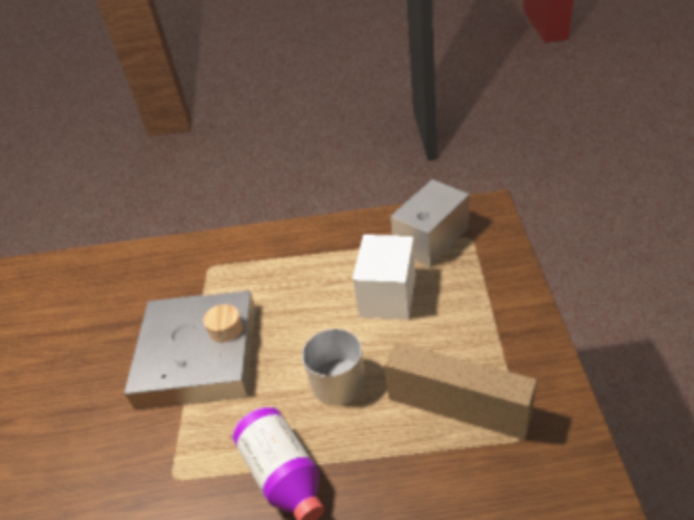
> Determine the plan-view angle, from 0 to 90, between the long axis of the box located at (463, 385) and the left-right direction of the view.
25°
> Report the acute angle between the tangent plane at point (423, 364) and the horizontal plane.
2°
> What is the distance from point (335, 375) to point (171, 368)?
0.234 meters
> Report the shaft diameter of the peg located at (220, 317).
0.047 meters
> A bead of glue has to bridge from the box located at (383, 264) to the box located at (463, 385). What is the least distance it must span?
0.101 meters
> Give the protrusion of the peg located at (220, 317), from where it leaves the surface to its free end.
0.027 meters
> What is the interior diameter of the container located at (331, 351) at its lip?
0.075 meters
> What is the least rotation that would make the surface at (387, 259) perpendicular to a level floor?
90°
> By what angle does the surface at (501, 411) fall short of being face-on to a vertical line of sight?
90°
